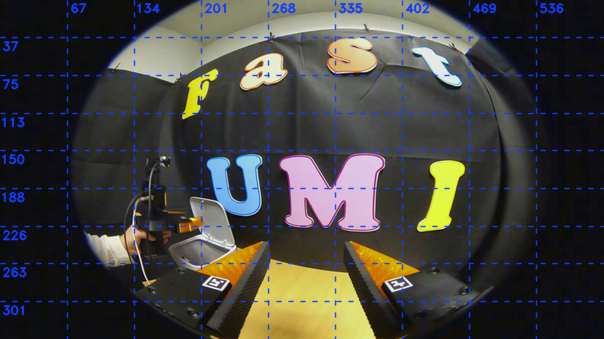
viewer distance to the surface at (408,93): 39.9 cm
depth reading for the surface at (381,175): 46.0 cm
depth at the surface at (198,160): 74.5 cm
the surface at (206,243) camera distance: 50.8 cm
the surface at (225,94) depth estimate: 64.1 cm
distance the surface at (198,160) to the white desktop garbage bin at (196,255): 55.1 cm
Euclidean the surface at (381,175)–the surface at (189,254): 80.2 cm
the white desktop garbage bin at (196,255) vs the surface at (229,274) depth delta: 38.8 cm
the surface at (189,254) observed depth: 44.1 cm
